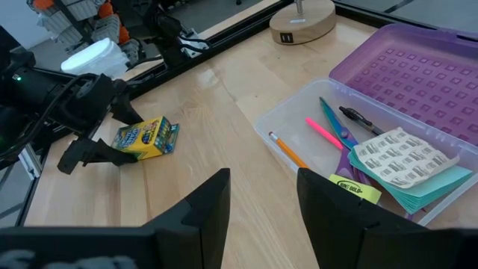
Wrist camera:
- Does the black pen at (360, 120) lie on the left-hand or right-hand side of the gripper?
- Hmm, right.
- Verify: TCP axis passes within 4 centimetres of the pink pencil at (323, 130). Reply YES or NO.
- NO
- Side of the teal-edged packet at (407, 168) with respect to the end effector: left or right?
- Should be right.
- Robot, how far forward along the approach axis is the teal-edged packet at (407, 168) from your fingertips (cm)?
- Something like 10.5 centimetres.
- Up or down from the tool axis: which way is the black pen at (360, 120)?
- It's down.
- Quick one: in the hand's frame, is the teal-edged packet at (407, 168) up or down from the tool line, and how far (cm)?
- Go 5.2 centimetres down.
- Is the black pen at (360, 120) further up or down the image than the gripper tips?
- The black pen at (360, 120) is further up in the image.
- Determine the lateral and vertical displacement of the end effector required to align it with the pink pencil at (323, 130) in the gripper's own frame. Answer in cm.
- Shift 9.8 centimetres right and 4.9 centimetres down.
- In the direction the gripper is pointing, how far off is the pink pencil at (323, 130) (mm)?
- 205 millimetres in the pointing direction.
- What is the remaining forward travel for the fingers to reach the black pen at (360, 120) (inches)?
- Looks like 7.9 inches.
